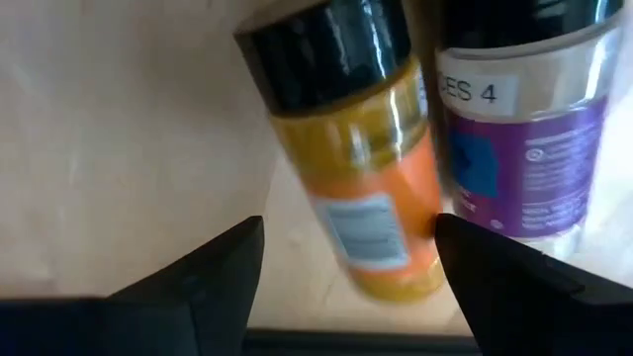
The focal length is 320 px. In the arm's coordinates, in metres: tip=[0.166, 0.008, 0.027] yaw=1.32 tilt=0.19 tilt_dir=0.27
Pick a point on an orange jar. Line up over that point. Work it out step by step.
Orange jar: pixel (361, 168)
Going straight down, the gripper lands at: (345, 232)
Gap right in the image: about 0.001 m
Gap up in the image: about 0.029 m
Image right, in the arm's axes = (cos(yaw), sin(yaw)) = (cos(1.32), sin(1.32)) = (0.248, 0.969)
Image up, in the arm's axes = (-sin(yaw), cos(yaw)) = (-0.969, 0.248)
Move = gap right * image right + gap up * image up = 0.001 * (0.248, 0.969) + 0.029 * (-0.969, 0.248) = (-0.028, 0.008) m
New position = tip + move = (0.166, 0.008) + (-0.028, 0.008) = (0.138, 0.016) m
Distance to move = sqrt((-0.028)^2 + 0.008^2) = 0.029 m
Lined up to begin with (within 0.02 m)? 0.029 >= 0.02, so no
